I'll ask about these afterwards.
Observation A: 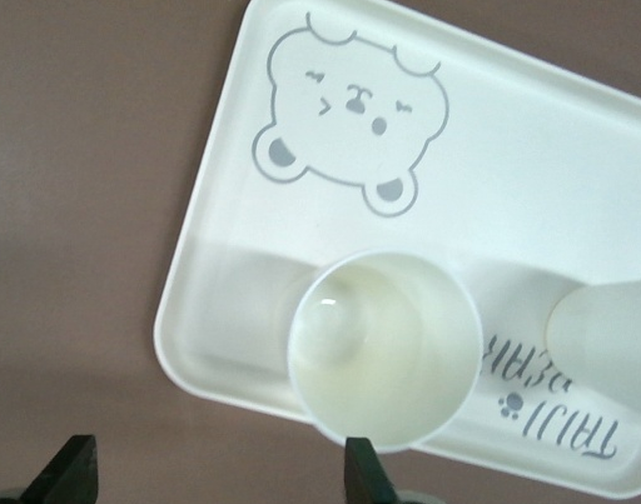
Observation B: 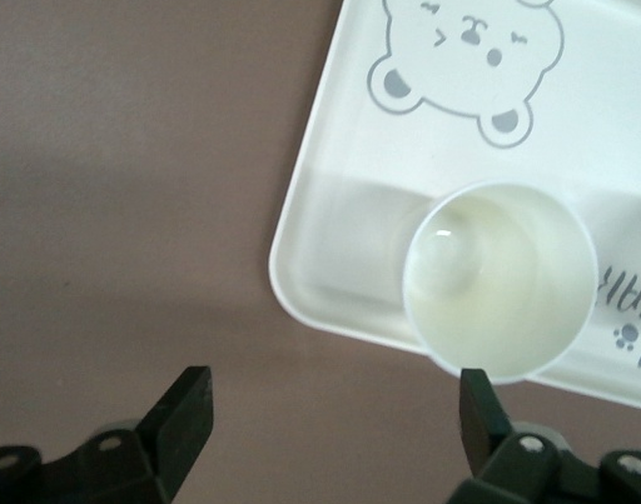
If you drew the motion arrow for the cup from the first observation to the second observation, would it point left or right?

right

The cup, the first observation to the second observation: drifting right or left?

right

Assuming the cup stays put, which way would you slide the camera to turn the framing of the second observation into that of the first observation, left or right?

right

